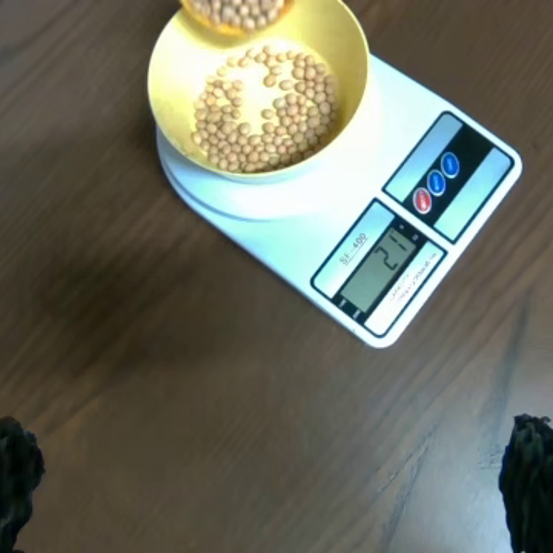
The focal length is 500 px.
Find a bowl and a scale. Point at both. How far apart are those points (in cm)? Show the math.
Bowl: at (320, 29), depth ≈ 28.6 cm
Scale: at (364, 228), depth ≈ 30.3 cm
Gap in the image plane ≈ 11.6 cm
Depth gap = 30.3 - 28.6 = 1.7 cm
Straight-line distance = √(gap in the image plane² + depth gap²) = √(11.6² + 1.7²) = 11.7 cm
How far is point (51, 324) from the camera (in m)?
0.334
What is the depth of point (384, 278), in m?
0.298
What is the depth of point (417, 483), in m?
0.288
